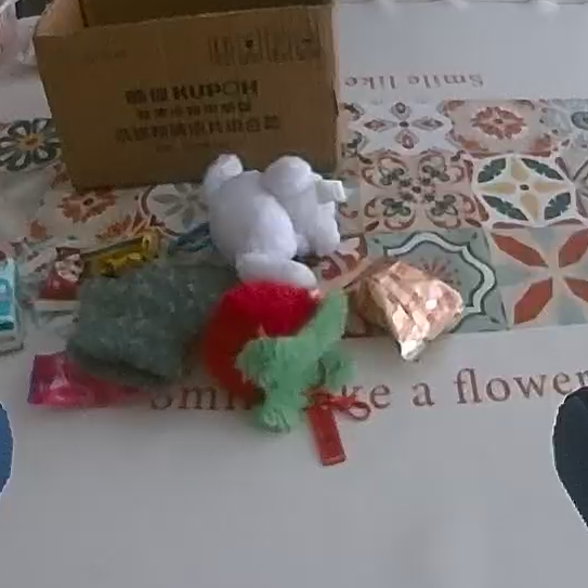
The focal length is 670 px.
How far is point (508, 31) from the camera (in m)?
0.762
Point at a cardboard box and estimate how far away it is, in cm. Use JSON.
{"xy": [171, 64], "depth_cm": 49.4}
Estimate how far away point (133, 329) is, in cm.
38.7
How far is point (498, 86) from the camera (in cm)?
66.2
